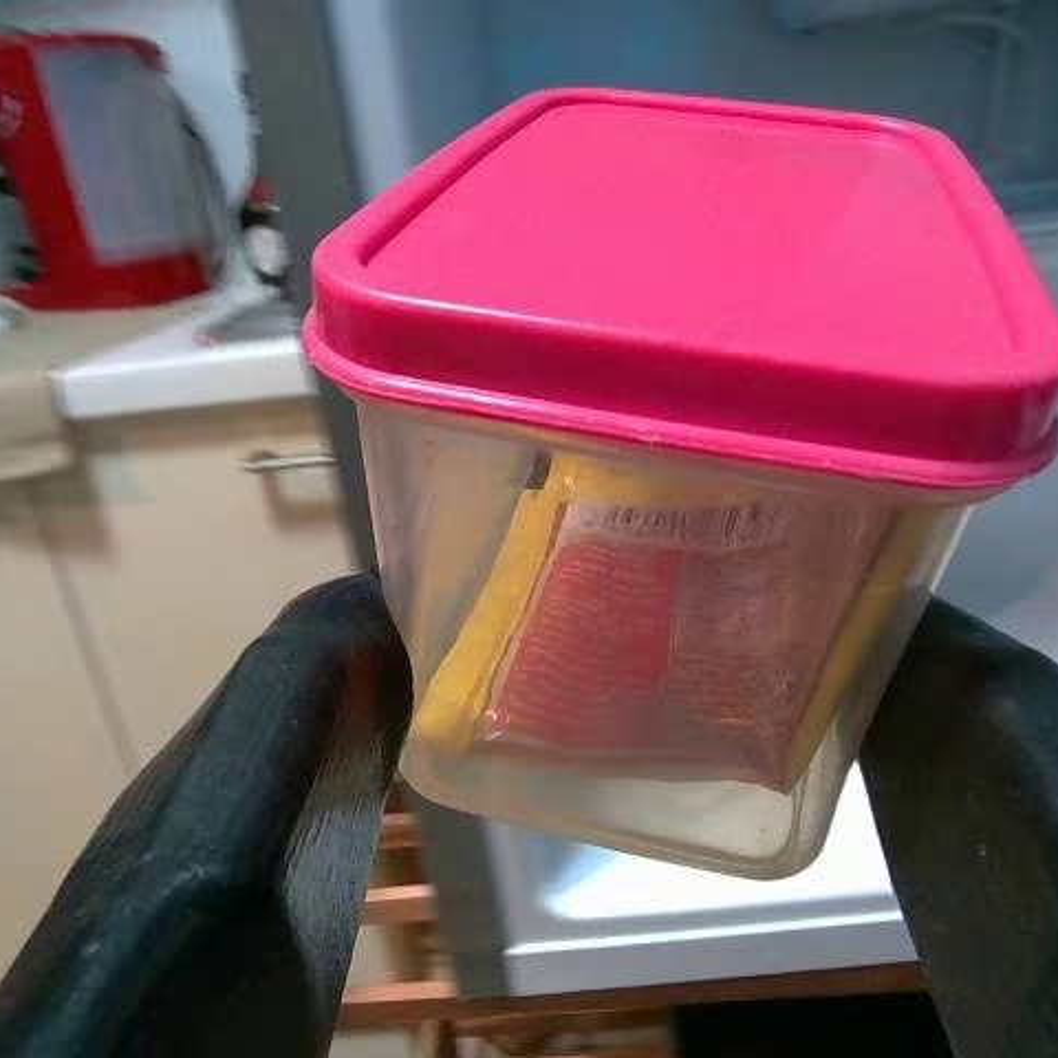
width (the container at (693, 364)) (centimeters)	5.0
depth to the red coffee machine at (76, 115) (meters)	0.924
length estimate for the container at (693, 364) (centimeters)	10.4
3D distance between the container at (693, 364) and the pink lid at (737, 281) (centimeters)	1.6
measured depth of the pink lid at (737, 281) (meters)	0.076
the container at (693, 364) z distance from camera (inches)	2.5
